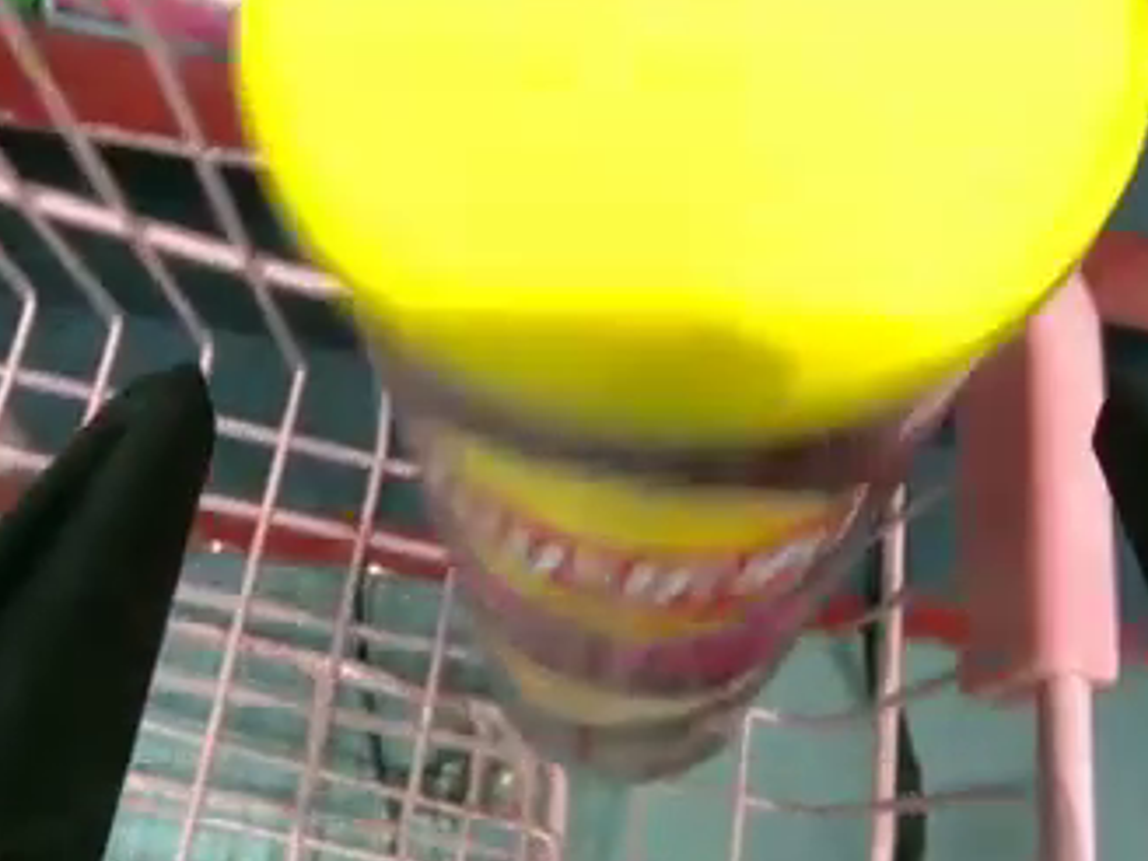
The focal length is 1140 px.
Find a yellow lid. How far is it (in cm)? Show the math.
Position in the image: (698, 68)
Edge pixels: (250, 127), (1146, 127)
Size in pixels = 1146 − 250 = 896 px
Real size ≈ 6.7 cm
Distance = focal length × real size / size in pixels = 1140 × 6.7 / 896 = 8.5 cm
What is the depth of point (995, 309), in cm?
8.1
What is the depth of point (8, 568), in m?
0.095
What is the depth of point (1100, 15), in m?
0.085
